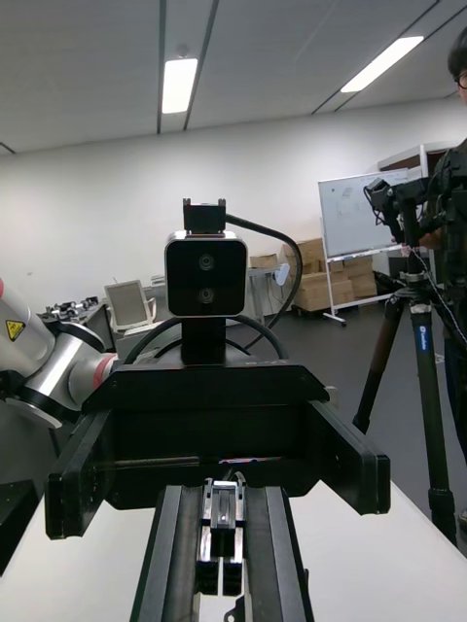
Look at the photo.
How far back is the point at 241,84 relative to the plug seen at 221,544, as seen by the camera? (Unit: m) Number only.
3.76

How far back is the point at 373,120 relative to the point at 156,455, as seen by the camera? (Unit: m) Number only.
4.83

How far back is the point at 48,249 relative to the point at 233,0, as seen by the camera? (Unit: m) Number only.
1.89

the camera and the point at 412,388 more than 6.6 m apart? Return a boolean.
false

please estimate depth for the point at 59,17
(Unit: m) Number only.
2.51

What's the length of the vector from the plug seen at 221,544 to the point at 373,120? (Unit: m) Number only.
5.88

Work out how far the point at 156,455 is from the point at 412,388. (Unit: m) Number only.
2.86

